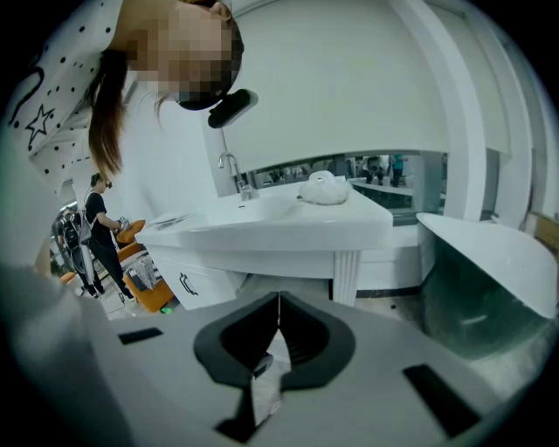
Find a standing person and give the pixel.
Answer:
(101, 231)

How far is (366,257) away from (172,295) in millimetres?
1451

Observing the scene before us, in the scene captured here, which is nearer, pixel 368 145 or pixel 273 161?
pixel 368 145

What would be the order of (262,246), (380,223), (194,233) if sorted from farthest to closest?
1. (194,233)
2. (262,246)
3. (380,223)

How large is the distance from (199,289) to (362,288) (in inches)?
39.04

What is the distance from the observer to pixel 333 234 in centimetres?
16.6

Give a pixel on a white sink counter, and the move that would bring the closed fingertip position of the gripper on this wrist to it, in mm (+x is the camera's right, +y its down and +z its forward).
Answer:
(287, 222), offset (18, -64, 76)

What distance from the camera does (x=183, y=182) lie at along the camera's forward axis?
2.798 feet

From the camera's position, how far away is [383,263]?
2.255 feet

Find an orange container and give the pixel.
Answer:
[155,299]

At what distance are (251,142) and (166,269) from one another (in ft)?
2.930

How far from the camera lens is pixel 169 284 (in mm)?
610

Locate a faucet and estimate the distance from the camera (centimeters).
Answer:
(245,191), 66.2 centimeters

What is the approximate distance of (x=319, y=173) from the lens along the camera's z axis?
37.3 centimetres

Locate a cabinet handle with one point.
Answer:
(187, 284)

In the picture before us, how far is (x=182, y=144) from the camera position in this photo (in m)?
0.725

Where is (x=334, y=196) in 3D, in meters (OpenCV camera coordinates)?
(0.142, -0.086, 0.319)

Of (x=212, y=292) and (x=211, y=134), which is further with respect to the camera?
(x=211, y=134)

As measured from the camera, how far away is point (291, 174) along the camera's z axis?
88.0 centimetres

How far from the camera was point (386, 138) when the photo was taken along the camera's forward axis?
1.704 ft

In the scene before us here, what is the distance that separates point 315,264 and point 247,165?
2.730ft

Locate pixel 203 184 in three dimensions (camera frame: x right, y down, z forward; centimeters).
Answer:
(-51.9, -31.3, 80.3)
